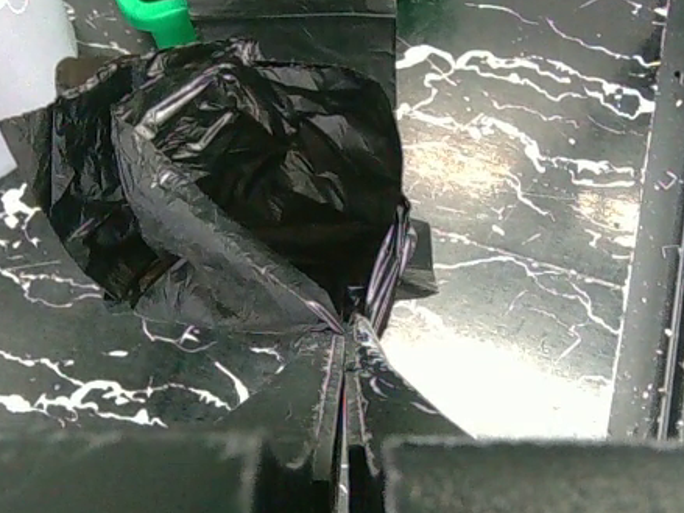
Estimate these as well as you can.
Which side should I shove the trash bag at <215, 181> from, right or left, so it slides out of the frame across the more distant side edge? Left
To centre the trash bag at <215, 181>, which direction would be productive to pan, right or left? Left
